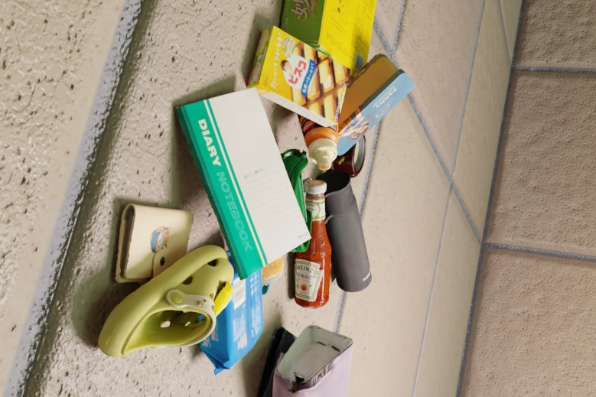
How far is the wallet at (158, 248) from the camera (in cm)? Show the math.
Opposite edges: (142, 204), (142, 283)
Real size across the line of sight ≈ 8.5 cm
Apparent size = 283 - 204 = 79 px
Focal length ≈ 700 px
Distance from the camera = focal length · real size / apparent size = 700 · 8.5 / 79 = 75.3 cm
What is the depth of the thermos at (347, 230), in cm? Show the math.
Opposite edges: (335, 169), (354, 292)
Real size across the line of sight ≈ 21.8 cm
Apparent size = √((354 - 335)² + (292 - 169)²) = 124 px
Distance from the camera = focal length · real size / apparent size = 700 · 21.8 / 124 = 123.1 cm
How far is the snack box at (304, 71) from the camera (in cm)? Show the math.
Opposite edges: (254, 54), (343, 99)
Real size across the line of sight ≈ 13.6 cm
Apparent size = √((343 - 254)² + (99 - 54)²) = 100 px
Distance from the camera = focal length · real size / apparent size = 700 · 13.6 / 100 = 95.2 cm
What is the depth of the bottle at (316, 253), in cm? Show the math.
Opposite edges: (312, 179), (312, 308)
Real size across the line of sight ≈ 20.4 cm
Apparent size = 308 - 179 = 129 px
Distance from the camera = focal length · real size / apparent size = 700 · 20.4 / 129 = 110.7 cm
